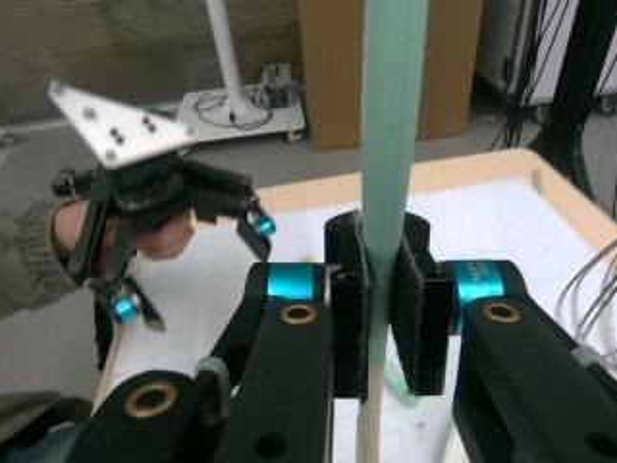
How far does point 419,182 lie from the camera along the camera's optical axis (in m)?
0.603

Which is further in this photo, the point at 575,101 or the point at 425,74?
the point at 425,74

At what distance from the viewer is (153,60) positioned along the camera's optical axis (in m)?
2.348

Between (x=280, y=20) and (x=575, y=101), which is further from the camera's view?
(x=280, y=20)

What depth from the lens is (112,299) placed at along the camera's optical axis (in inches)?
11.17

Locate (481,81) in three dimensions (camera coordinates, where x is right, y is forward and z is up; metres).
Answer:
(0.925, 2.187, 0.800)

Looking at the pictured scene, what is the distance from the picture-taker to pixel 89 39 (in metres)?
2.251

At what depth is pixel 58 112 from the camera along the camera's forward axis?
2467 mm

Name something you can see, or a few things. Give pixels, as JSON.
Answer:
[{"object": "green handle", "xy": [390, 116]}]

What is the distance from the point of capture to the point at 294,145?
2012 mm

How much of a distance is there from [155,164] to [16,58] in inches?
101.16

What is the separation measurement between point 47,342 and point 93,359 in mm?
189

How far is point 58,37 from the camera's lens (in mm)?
2233

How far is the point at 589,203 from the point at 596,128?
5.845ft

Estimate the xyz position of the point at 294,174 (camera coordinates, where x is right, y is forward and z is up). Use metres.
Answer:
(-0.059, 1.820, 0.246)

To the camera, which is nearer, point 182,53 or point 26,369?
point 26,369

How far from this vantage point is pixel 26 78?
2.335 meters

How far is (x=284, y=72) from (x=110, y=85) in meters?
0.995
